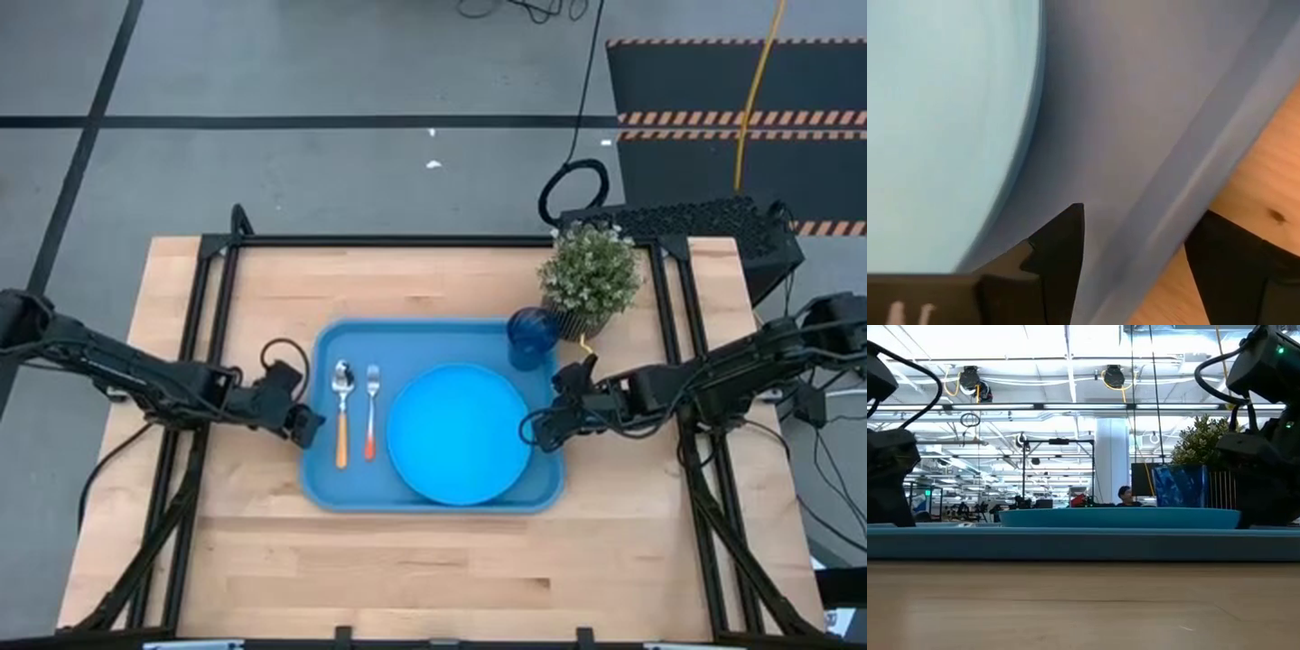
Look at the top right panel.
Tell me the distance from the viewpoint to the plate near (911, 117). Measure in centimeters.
17
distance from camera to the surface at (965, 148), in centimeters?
15
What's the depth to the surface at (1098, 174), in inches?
5
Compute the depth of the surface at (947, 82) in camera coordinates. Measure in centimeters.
16
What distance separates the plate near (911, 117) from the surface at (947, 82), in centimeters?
3
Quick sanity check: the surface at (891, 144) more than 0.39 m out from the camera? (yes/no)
no
